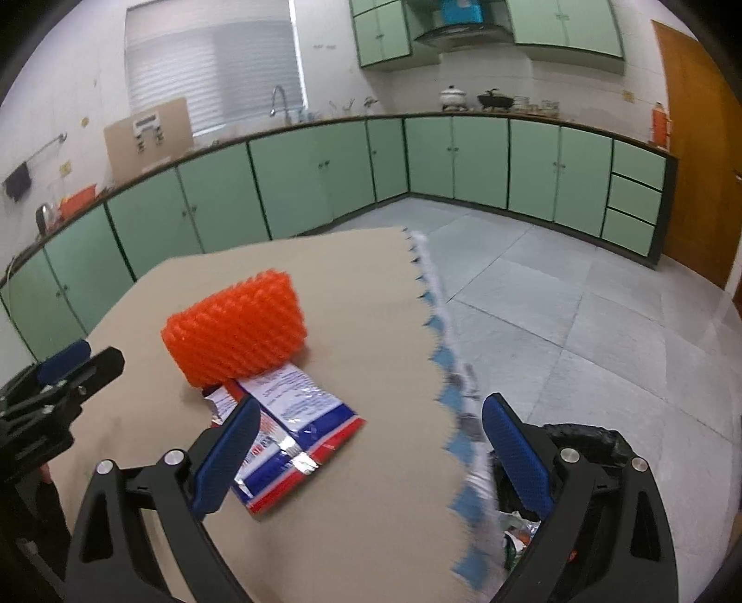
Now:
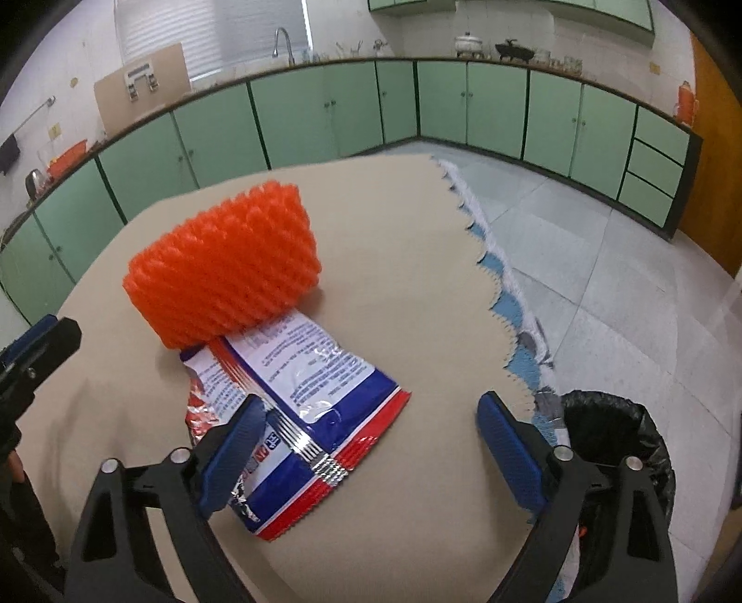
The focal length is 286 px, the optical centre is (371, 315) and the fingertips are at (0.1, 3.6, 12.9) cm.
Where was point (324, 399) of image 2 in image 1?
[304, 417]
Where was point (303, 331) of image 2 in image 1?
[293, 376]
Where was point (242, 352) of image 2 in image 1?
[249, 389]
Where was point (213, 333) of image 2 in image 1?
[228, 376]
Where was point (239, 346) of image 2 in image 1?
[247, 385]
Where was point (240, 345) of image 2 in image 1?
[247, 384]
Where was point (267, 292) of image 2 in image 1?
[268, 348]
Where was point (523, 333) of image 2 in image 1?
[454, 375]
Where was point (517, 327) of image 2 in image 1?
[450, 371]
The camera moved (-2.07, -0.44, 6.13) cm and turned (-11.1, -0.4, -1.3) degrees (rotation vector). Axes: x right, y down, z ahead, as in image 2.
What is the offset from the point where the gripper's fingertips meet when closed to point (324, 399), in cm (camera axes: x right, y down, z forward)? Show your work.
Match in image 1: (304, 417)
Lens distortion: too large to triangulate
Estimated depth ≈ 11.1 cm
Right of the camera ≈ -1.9 cm
Down from the camera ≈ 3.4 cm
From the fingertips = (right, down, depth) - fingertips = (-1.9, 3.4, 11.1) - (0.1, 3.6, 12.9) = (-2.0, -0.2, -1.8) cm
Between the fingers? maybe
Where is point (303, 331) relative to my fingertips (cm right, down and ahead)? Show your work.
Match in image 1: (293, 376)
Lens distortion: too large to triangulate
Estimated depth ≈ 14.1 cm
Right of the camera = (x - centre x) × depth / focal length = (303 - 371) × 14.1 / 286 = -3.4 cm
Down from the camera = (y - centre y) × depth / focal length = (331 - 315) × 14.1 / 286 = 0.8 cm
From the fingertips = (right, down, depth) - fingertips = (-3.4, 0.8, 14.1) - (0.1, 3.6, 12.9) = (-3.5, -2.8, 1.2) cm
Between the fingers? no
